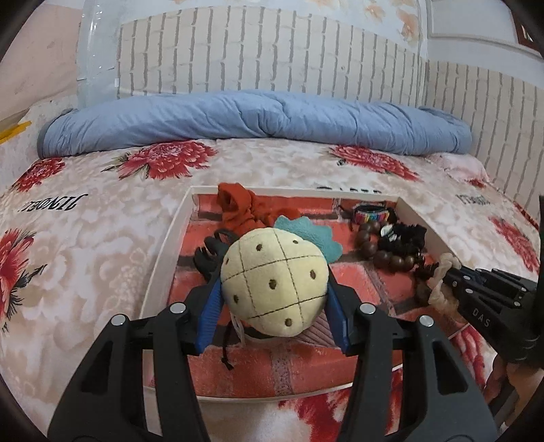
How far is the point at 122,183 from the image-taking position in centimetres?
32.8

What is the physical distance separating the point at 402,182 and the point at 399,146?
0.363m

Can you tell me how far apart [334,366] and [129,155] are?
0.622 metres

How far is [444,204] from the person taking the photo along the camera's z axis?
362 millimetres

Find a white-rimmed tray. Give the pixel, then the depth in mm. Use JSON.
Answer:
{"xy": [167, 245], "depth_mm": 173}

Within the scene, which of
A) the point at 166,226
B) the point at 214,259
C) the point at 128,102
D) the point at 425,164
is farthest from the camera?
the point at 425,164

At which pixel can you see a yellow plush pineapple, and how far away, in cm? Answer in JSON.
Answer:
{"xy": [274, 282], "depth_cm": 9.3}

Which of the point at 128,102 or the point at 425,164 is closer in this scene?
the point at 128,102

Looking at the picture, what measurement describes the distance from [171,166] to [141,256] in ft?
0.892

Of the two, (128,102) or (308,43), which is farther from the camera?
(308,43)

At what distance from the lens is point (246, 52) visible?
2.530 ft

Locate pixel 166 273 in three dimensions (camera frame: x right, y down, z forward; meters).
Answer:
(-0.092, 0.050, 0.163)

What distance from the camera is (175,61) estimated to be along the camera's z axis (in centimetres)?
72.7

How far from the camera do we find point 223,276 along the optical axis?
10.3 centimetres

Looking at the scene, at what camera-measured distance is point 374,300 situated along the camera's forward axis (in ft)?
0.574

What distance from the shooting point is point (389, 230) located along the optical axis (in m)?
0.249

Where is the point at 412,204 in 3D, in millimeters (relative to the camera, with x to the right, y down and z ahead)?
(286, -25, 357)

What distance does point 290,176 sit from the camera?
391 mm

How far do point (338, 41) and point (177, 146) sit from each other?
98.2 centimetres
